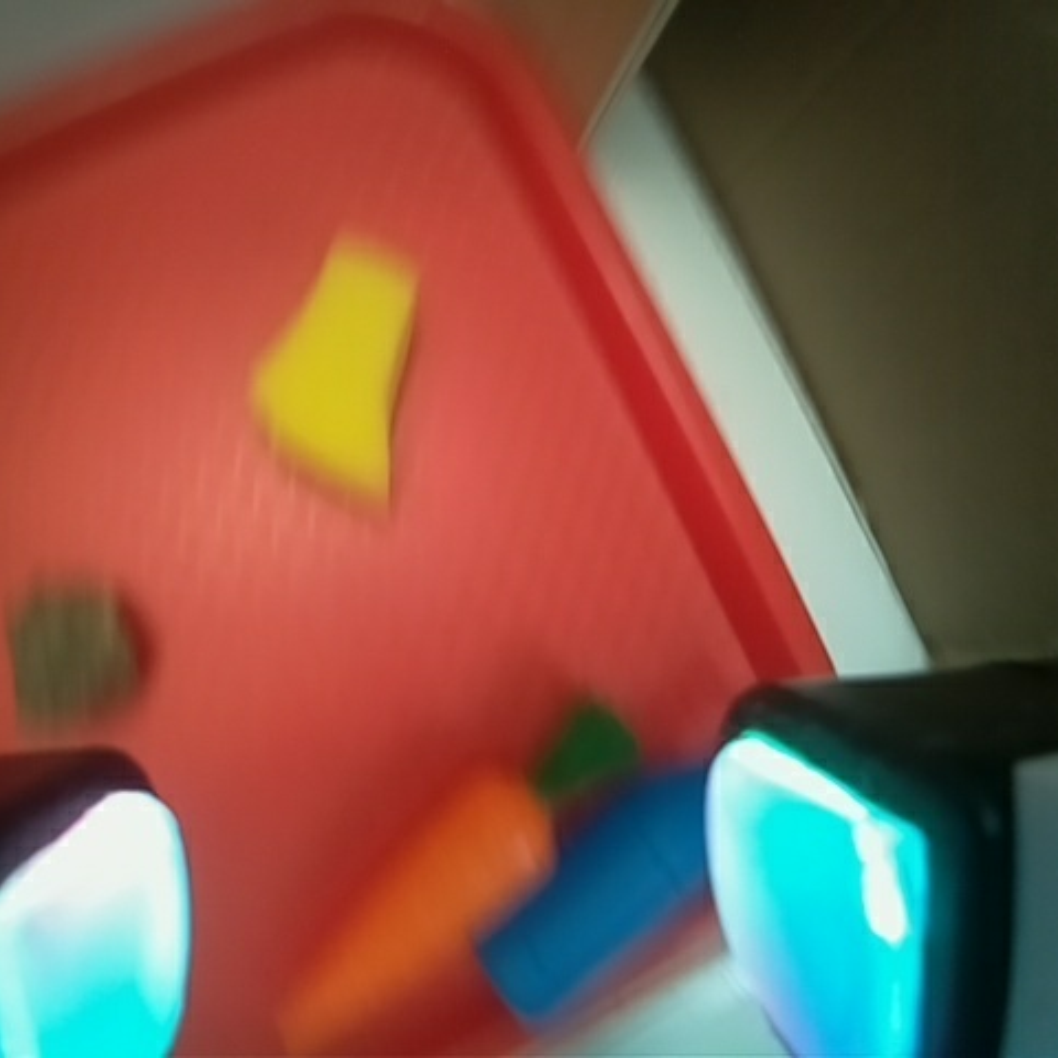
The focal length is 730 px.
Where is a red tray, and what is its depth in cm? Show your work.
Location: (34, 314)
Endpoints: (9, 112), (382, 850)
Size in the image = √((382 − 9)² + (850 − 112)²) = 827 px
Physical size ≈ 24.0 cm
Depth = focal length × physical size ÷ size in the image = 730 × 24.0 ÷ 827 = 21.2 cm
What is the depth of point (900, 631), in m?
0.244
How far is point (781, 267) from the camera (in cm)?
22.4
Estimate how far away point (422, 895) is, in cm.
19.3
